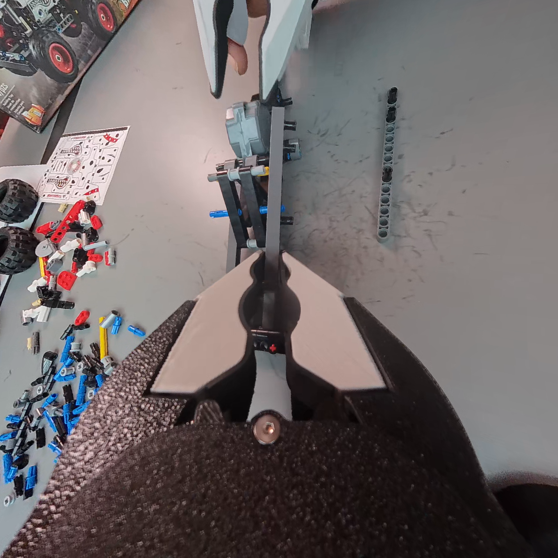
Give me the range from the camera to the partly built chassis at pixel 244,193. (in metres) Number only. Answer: 0.15
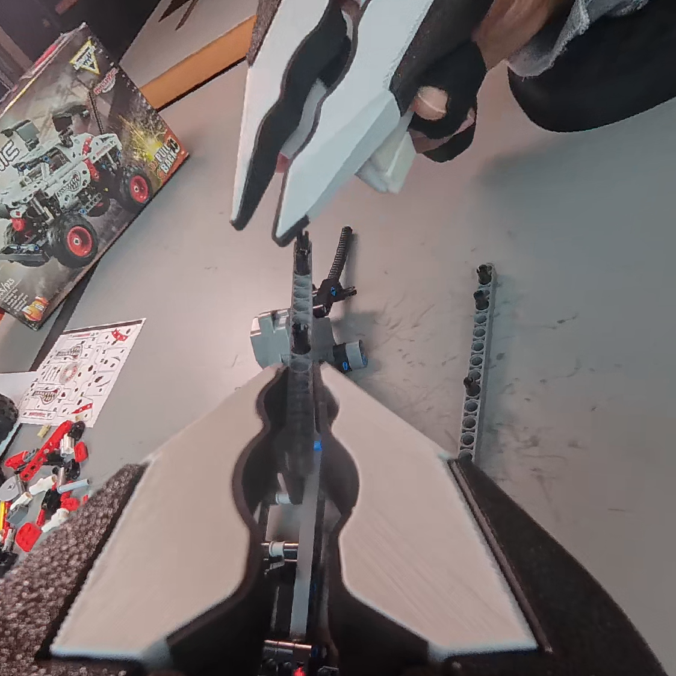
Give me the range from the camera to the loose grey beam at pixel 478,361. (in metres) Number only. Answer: 0.23
